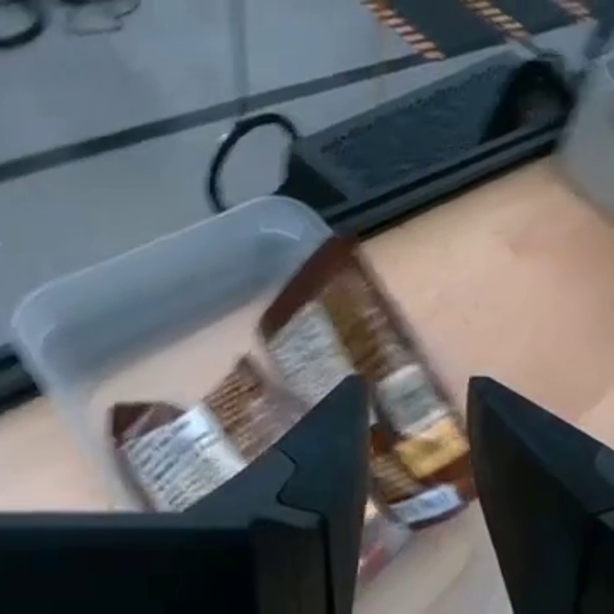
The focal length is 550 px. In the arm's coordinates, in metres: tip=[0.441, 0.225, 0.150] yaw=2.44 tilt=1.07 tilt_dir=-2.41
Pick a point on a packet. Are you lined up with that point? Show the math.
Packet: pixel (331, 326)
Going straight down, the gripper lands at: (306, 591)
Error right in the image ≈ -0.003 m
Error up in the image ≈ 0.094 m
Image right, in the arm's axes = (cos(yaw), sin(yaw)) = (cos(2.44), sin(2.44)) = (-0.764, 0.645)
Image up, in the arm's axes = (-sin(yaw), cos(yaw)) = (-0.645, -0.764)
Move = error right · image right + error up · image up = -0.003 · (-0.764, 0.645) + 0.094 · (-0.645, -0.764) = (-0.058, -0.074) m
Target = tip + move = (0.441, 0.225) + (-0.058, -0.074) = (0.383, 0.151) m
Distance to move = √((-0.058)² + (-0.074)²) = 0.094 m
Lined up (within 0.02 m)? 0.094 ≥ 0.02, so no
